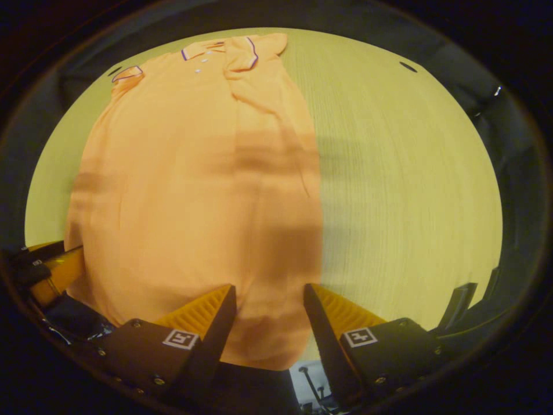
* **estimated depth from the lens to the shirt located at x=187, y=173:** 15 centimetres
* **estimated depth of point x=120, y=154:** 15 centimetres
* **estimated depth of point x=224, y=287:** 13 centimetres
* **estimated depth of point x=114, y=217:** 13 centimetres
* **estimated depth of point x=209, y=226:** 14 centimetres
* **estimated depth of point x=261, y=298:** 13 centimetres
